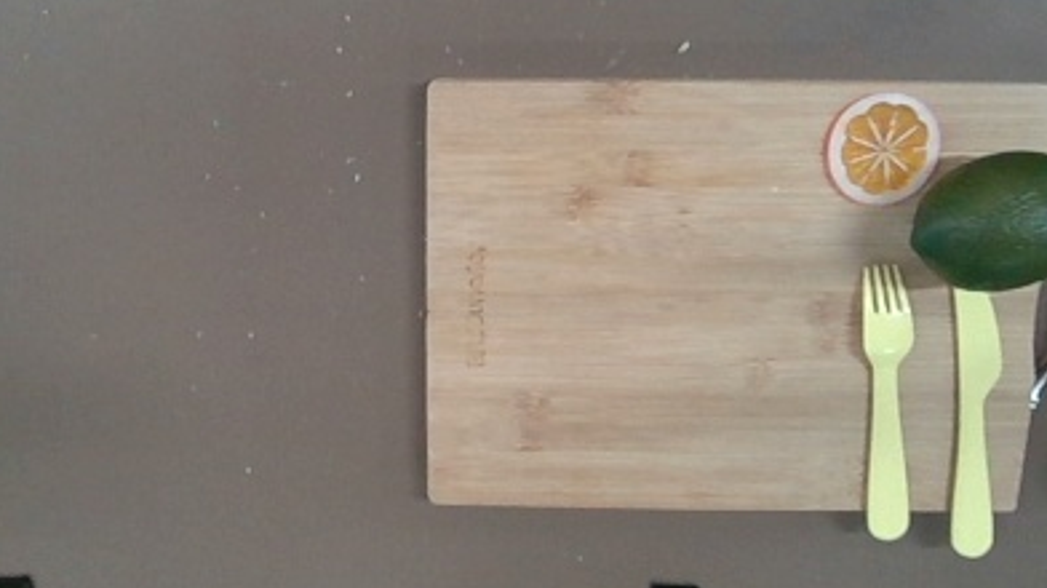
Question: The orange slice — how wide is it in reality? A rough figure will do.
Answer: 2 in

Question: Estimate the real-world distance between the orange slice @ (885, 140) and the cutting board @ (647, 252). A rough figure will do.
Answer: 5 in

